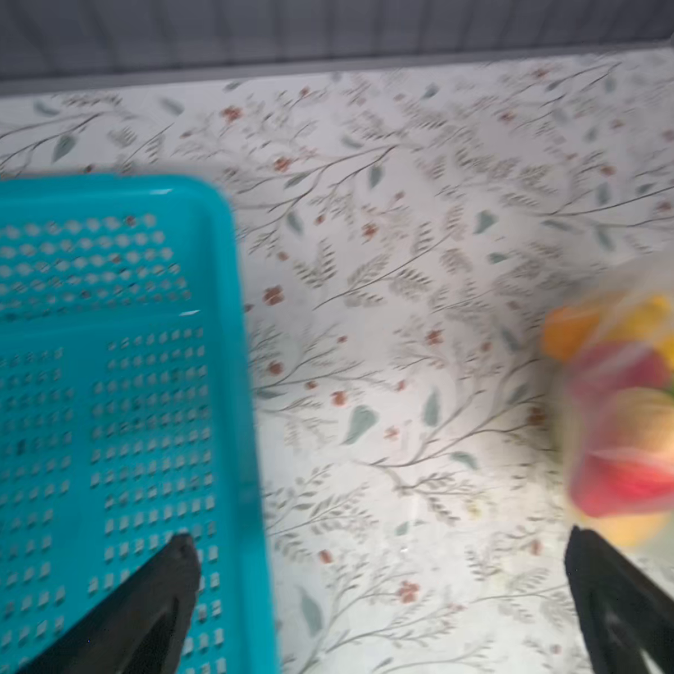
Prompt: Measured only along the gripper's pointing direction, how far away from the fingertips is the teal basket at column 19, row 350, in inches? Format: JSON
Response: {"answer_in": 7.4}

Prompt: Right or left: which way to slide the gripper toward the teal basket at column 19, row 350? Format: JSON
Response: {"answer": "left"}

